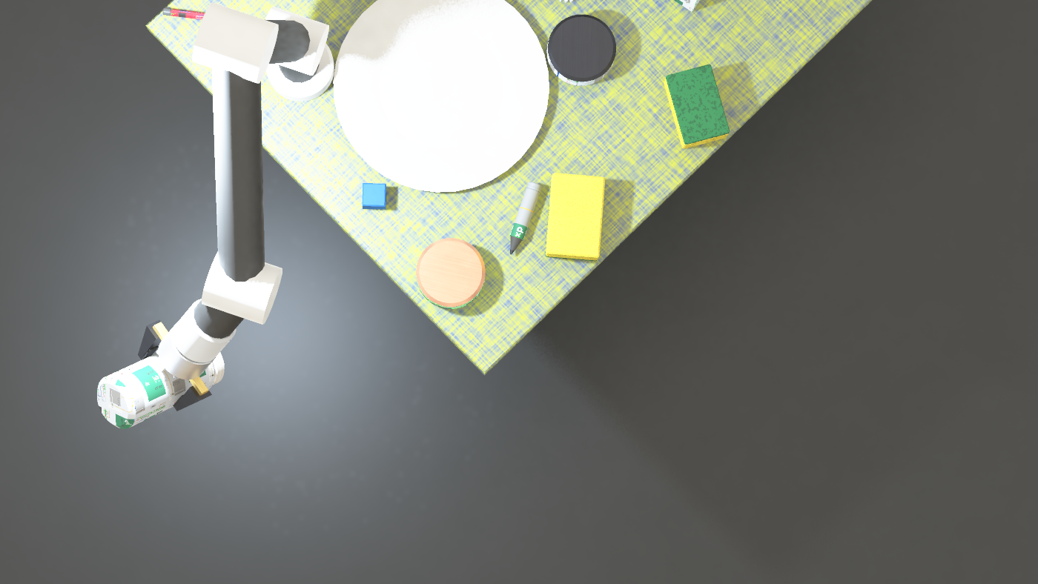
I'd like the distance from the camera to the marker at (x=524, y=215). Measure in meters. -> 3.10
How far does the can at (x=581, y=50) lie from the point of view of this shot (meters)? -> 3.11
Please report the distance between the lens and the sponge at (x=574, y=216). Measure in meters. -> 3.08
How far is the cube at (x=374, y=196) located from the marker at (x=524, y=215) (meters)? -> 0.19
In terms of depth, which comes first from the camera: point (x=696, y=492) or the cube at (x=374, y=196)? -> cube at (x=374, y=196)
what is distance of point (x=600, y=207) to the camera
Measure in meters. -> 3.08
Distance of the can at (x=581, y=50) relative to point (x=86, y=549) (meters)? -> 1.13
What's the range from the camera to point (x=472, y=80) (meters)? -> 3.13
